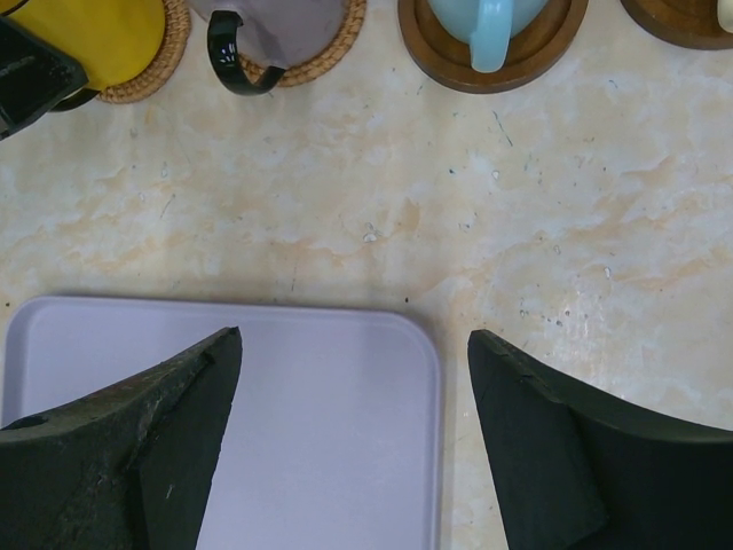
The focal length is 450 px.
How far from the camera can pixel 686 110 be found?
0.246 meters

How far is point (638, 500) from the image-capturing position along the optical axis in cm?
6.1

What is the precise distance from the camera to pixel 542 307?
25.7cm

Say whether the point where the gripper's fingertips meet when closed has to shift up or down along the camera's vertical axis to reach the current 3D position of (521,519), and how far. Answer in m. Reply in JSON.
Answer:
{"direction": "down", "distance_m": 0.036}

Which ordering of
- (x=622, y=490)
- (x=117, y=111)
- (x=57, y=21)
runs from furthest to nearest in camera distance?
1. (x=117, y=111)
2. (x=57, y=21)
3. (x=622, y=490)

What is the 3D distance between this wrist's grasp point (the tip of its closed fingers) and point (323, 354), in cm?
13.5

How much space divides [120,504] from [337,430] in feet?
0.682

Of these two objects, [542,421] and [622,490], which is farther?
[542,421]

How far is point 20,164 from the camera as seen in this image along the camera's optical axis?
33.5cm

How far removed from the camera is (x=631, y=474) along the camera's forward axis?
0.206ft

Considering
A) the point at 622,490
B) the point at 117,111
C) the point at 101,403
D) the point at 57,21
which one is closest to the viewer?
the point at 622,490

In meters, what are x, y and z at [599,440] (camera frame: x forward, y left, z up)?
(0.071, -0.037, -0.026)

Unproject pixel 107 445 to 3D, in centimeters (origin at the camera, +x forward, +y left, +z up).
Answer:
(7.1, 4.2, -2.7)

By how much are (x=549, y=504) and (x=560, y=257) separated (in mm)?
192

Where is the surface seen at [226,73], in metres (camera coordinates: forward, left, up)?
(0.220, 0.069, 0.101)

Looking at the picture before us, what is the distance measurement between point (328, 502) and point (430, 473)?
0.066m

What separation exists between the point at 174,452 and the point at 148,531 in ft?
0.052

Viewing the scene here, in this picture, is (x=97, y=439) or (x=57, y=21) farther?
(x=57, y=21)

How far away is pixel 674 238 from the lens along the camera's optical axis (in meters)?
0.245

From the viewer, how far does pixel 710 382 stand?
0.238 meters

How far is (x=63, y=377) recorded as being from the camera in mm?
316

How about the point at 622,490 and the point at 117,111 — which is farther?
the point at 117,111

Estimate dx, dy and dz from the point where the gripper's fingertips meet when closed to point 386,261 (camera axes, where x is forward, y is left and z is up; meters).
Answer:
(0.127, -0.016, 0.031)

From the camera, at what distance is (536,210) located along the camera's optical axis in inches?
10.24

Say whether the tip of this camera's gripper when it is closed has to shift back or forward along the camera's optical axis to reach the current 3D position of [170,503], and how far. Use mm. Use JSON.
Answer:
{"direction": "back", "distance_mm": 53}

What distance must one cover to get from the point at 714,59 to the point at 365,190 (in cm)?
20.6

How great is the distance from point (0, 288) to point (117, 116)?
0.516 feet
